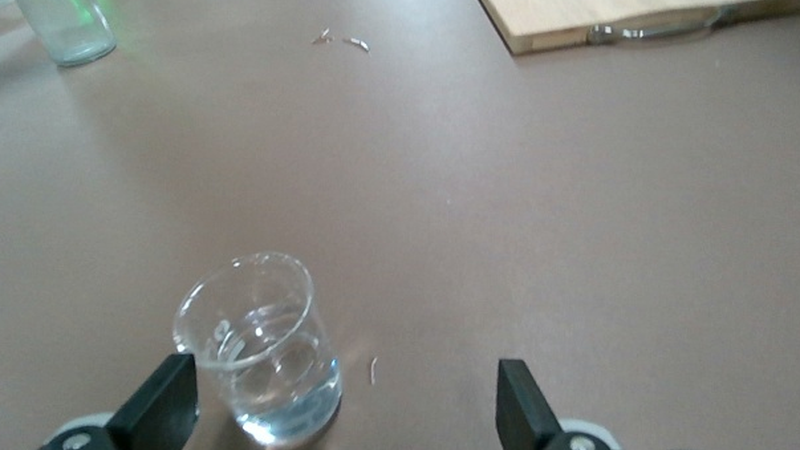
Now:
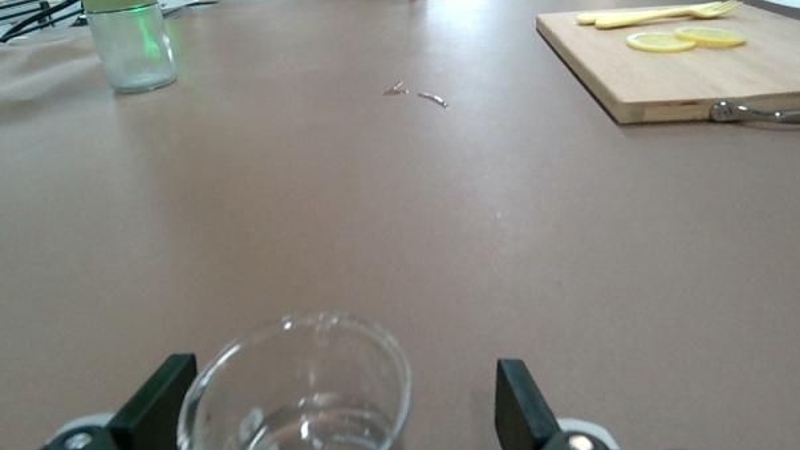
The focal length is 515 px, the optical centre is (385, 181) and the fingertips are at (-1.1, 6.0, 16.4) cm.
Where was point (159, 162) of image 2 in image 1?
[116, 136]
